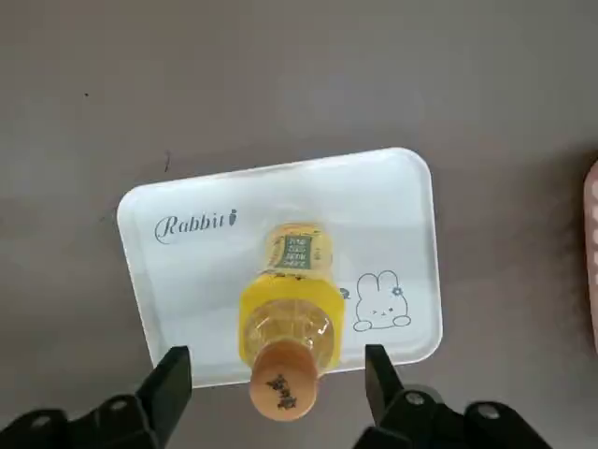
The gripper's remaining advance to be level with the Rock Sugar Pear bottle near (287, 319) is 1.0 in.
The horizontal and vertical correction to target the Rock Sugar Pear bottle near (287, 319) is 0.1 in right and 0.2 in up.
